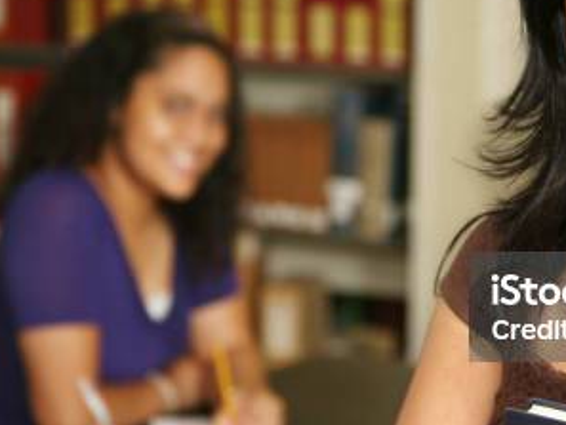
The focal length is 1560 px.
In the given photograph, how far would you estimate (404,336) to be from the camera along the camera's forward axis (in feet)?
13.9

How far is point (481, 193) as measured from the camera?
12.6 ft

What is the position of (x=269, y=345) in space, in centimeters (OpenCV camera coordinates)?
(-3, 35, 415)

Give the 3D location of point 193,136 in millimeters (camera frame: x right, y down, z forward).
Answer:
(-146, -125, 2556)

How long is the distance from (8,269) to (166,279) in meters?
0.30

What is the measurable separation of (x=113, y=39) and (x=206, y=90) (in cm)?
18

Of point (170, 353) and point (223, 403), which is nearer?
point (223, 403)

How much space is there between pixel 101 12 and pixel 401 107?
833 mm

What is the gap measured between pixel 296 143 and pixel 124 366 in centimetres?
166

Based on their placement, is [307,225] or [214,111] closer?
[214,111]

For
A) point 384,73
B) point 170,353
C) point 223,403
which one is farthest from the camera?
point 384,73

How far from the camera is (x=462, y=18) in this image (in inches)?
150

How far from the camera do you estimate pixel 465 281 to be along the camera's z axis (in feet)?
4.21

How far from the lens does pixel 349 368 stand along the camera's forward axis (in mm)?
2496

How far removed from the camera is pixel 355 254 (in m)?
4.34

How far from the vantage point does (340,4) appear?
3958 mm

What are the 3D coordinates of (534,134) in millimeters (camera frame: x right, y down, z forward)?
(211, -65, 1297)

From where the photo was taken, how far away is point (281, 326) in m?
4.14

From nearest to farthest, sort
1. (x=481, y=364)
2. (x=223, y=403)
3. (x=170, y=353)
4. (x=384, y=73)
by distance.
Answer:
(x=481, y=364) < (x=223, y=403) < (x=170, y=353) < (x=384, y=73)

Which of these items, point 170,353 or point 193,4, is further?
point 193,4

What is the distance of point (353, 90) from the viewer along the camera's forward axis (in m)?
4.08

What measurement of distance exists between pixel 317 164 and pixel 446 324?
2780mm

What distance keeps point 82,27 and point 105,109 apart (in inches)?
65.0
